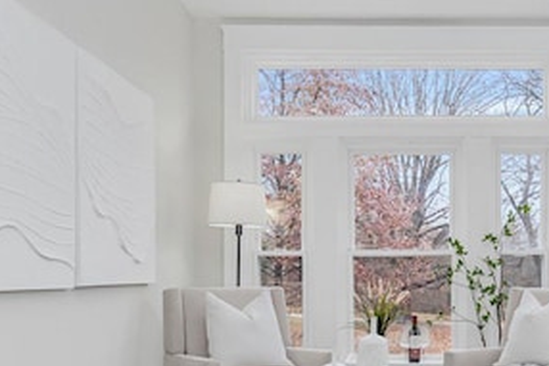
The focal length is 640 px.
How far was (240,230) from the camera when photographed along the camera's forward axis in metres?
4.27

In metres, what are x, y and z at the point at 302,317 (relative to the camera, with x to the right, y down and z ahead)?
(0.20, 0.95, 4.52)

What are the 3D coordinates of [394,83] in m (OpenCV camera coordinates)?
(0.86, -0.70, 4.59)

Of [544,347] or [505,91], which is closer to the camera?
[544,347]

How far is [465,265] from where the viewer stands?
4.33m

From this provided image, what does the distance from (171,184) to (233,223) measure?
49 centimetres

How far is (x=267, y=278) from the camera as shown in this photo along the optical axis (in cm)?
464

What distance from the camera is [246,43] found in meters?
4.70

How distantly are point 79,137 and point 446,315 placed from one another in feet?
8.77

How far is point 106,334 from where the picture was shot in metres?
3.19

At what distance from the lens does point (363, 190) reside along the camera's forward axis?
182 inches

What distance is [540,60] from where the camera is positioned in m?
4.38

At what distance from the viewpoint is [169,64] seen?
4271 mm

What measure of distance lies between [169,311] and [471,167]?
2.25 meters

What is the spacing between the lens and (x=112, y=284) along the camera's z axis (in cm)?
323

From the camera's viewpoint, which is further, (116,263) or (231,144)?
(231,144)

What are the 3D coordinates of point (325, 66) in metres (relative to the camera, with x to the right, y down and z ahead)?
(0.38, -0.80, 4.65)

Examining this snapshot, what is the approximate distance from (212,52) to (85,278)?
7.34 ft

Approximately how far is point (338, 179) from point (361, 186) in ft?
0.63

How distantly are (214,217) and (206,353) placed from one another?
34.5 inches

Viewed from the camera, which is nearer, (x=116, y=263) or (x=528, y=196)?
(x=116, y=263)
